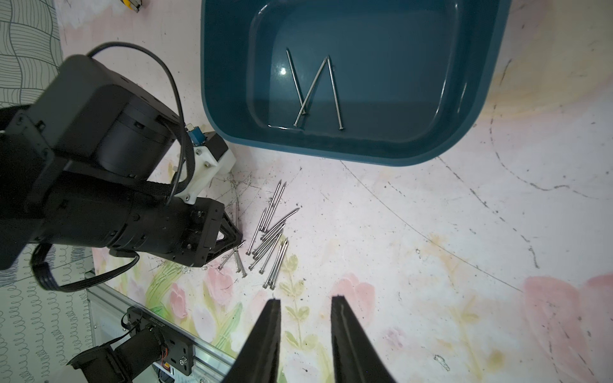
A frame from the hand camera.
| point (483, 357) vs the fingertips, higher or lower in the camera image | lower |
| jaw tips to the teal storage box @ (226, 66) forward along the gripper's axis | 20.4 cm |
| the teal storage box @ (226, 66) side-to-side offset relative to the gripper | left by 8.8 cm |
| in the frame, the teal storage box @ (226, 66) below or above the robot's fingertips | above |
